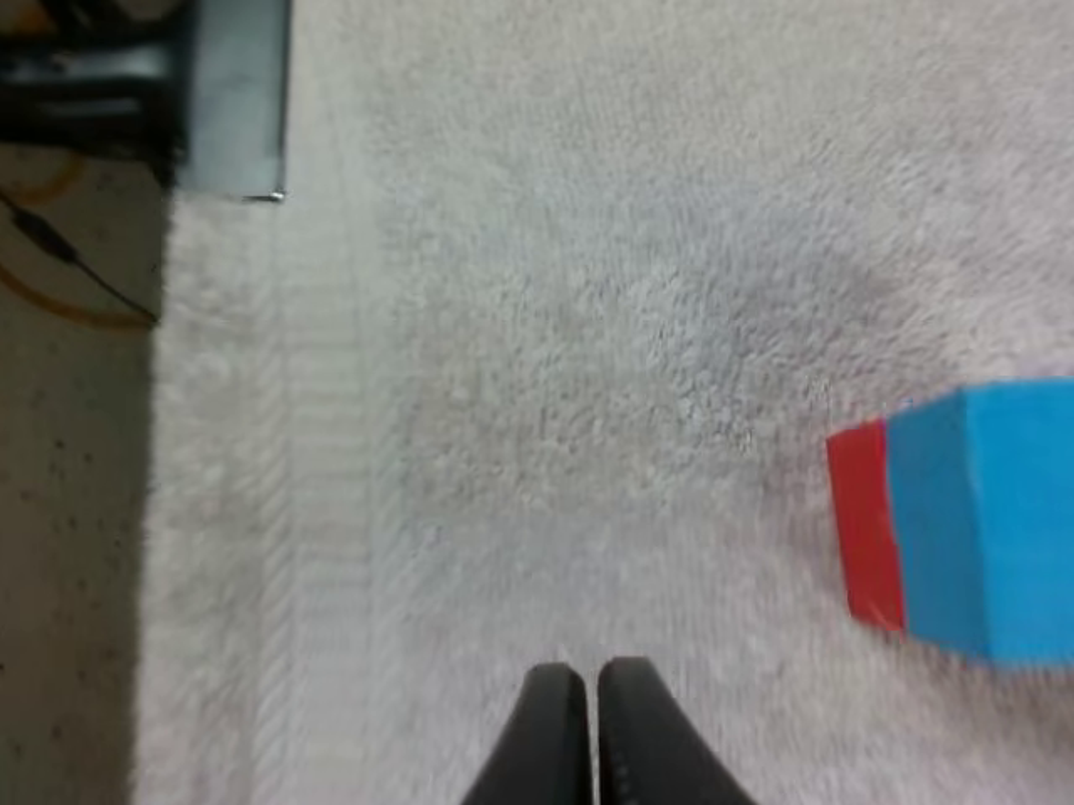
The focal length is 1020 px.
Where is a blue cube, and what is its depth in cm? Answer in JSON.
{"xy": [990, 522], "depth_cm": 14.6}
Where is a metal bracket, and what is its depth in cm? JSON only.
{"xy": [229, 93], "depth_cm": 24.4}
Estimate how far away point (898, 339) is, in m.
0.229
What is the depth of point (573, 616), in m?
0.223
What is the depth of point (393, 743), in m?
0.220
